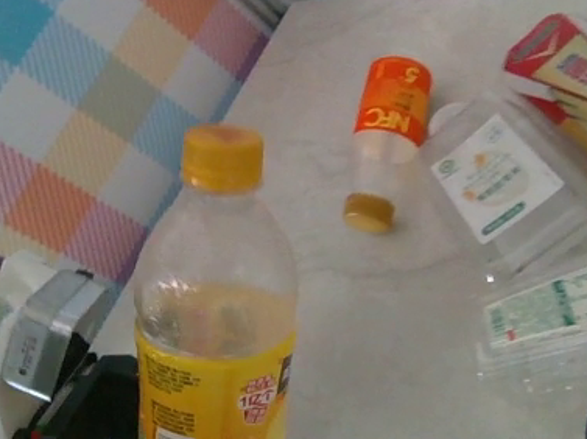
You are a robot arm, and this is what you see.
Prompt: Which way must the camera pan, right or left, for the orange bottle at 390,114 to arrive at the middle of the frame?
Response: right

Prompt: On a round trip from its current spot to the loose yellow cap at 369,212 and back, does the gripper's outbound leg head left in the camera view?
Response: no

